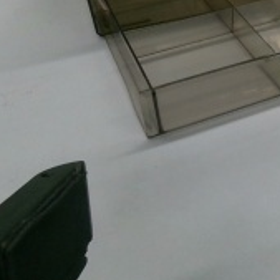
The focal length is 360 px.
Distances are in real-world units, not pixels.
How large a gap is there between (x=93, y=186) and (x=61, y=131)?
4.3cm

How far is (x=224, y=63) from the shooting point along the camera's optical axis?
218 mm

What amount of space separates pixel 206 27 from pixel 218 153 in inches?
4.42

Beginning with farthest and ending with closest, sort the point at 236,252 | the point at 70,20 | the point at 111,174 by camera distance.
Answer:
the point at 70,20, the point at 111,174, the point at 236,252

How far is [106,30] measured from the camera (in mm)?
250

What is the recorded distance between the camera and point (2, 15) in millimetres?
295

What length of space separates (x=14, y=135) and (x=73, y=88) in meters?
0.043

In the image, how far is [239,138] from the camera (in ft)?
0.578

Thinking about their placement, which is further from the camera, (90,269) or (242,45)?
(242,45)

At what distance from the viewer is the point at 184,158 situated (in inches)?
6.85

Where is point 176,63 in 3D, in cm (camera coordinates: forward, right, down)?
(22.5, 2.3, -4.7)

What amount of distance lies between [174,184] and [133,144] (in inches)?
1.31

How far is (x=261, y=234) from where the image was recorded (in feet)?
0.458

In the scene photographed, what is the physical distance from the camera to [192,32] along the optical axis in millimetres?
245

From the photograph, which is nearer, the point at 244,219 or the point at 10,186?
the point at 244,219

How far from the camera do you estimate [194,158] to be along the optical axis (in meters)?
0.173

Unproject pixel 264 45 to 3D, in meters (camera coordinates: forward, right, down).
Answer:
(0.220, 0.078, -0.060)

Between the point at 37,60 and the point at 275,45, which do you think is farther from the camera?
the point at 37,60

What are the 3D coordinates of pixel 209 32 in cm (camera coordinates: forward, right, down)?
(24.2, 4.7, -7.3)

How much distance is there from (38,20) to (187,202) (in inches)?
7.68

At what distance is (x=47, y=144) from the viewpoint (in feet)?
0.638

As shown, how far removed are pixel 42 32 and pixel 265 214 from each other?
204mm

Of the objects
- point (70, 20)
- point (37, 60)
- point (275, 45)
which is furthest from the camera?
point (70, 20)
